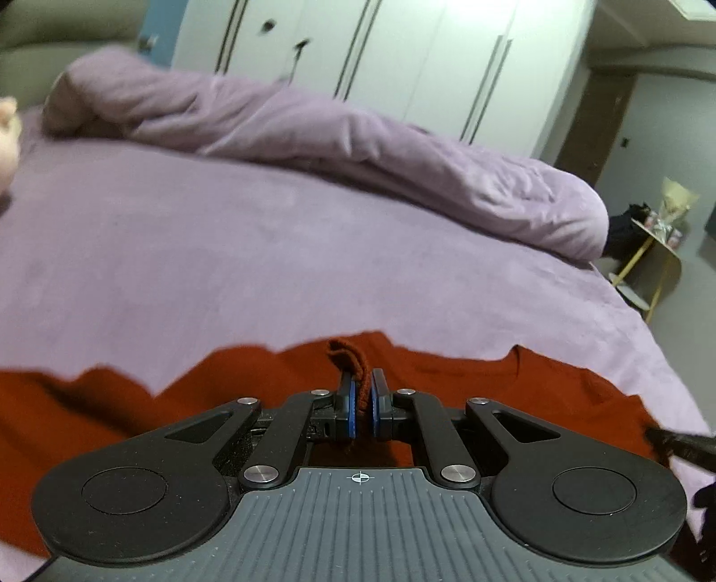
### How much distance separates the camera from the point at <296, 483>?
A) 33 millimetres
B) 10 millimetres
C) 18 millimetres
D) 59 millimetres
D

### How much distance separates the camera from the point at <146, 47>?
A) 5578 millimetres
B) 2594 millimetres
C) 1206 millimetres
C

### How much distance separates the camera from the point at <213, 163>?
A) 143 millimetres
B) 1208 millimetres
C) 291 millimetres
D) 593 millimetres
D

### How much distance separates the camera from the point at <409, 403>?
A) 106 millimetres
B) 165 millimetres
A

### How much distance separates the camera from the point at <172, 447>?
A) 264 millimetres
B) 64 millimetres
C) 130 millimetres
B

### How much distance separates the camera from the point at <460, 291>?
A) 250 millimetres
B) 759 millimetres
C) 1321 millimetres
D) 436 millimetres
D

